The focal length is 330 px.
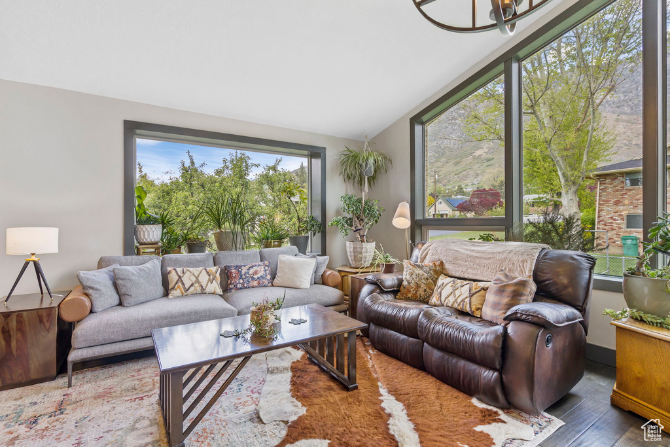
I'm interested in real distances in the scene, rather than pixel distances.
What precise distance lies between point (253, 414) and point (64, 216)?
2.73 meters

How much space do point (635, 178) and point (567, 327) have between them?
1495 mm

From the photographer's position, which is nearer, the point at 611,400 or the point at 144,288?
the point at 611,400

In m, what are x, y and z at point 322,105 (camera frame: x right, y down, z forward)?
(-0.16, -1.46, 4.10)

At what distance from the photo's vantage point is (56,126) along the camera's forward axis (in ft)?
10.4

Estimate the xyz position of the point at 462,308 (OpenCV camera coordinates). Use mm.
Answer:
(1006, 672, 2627)

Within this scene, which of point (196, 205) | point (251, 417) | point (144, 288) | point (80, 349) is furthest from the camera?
point (196, 205)

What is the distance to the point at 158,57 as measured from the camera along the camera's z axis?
9.55ft

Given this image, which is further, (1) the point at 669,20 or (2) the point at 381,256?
(2) the point at 381,256

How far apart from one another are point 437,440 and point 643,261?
1.71 meters

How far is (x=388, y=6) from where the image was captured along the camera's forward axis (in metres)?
2.78

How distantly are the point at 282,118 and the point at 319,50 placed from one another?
1.27m

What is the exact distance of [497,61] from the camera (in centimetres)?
354

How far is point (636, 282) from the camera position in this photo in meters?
2.08

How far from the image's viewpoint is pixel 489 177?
372cm

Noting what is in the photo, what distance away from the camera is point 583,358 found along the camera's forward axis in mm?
2250

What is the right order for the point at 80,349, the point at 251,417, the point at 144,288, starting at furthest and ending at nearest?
the point at 144,288 > the point at 80,349 > the point at 251,417

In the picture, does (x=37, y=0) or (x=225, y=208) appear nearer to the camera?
(x=37, y=0)

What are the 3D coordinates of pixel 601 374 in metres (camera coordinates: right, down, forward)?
(2.03, 1.15, 2.53)

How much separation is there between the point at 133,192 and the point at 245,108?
5.06 feet

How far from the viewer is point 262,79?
343 cm

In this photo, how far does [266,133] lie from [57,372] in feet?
10.5

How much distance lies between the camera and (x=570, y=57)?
309 centimetres
